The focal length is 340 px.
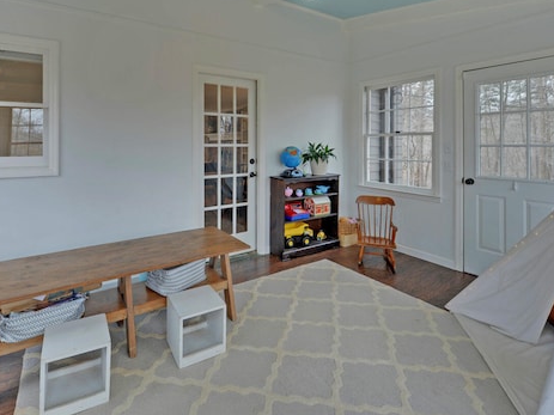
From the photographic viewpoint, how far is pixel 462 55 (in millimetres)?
3658

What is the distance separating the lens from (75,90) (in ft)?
8.55

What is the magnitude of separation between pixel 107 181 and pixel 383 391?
8.42 ft

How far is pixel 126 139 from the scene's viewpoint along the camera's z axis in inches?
115

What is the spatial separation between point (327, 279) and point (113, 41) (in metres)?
2.92

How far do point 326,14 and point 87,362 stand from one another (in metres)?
4.45

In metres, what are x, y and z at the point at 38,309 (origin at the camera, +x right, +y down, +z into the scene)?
(-1.37, 0.58, 1.82)

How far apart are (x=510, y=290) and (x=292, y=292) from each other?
5.09ft

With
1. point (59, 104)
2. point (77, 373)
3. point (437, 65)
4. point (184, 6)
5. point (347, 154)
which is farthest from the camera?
point (347, 154)

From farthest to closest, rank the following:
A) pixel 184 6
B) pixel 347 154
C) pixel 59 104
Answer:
pixel 347 154 → pixel 184 6 → pixel 59 104

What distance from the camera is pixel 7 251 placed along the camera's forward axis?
243cm

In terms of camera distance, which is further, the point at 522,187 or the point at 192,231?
the point at 522,187

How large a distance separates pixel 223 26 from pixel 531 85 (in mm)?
2951

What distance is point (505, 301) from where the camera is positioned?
8.25 ft

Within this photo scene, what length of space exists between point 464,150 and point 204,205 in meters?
2.78

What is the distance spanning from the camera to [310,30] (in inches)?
167

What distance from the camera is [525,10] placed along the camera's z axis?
10.6ft

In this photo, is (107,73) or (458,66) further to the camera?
(458,66)

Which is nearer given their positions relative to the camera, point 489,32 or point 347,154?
point 489,32

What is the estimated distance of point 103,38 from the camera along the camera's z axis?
2698mm

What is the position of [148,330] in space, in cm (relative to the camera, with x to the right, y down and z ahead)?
(-92, 87, 236)

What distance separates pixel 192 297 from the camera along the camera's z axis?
2167 mm

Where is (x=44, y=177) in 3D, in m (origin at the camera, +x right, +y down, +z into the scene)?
(-1.88, -0.24, 2.54)
